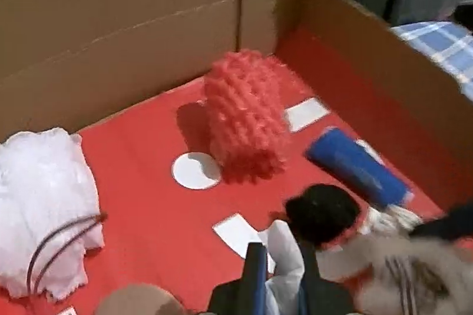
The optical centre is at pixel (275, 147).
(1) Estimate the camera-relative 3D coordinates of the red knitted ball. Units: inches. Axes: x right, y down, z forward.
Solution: (-0.7, -0.6, 8.4)
